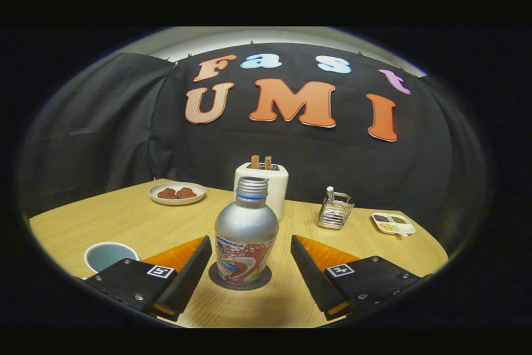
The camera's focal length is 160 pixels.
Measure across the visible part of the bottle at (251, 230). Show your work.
Real span: about 6.7 cm
Edges: (215, 230), (278, 230)
Span in the image = 278 - 215 = 63 px
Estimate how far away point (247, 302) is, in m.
0.158
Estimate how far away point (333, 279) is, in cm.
6.4
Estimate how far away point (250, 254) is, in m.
0.157
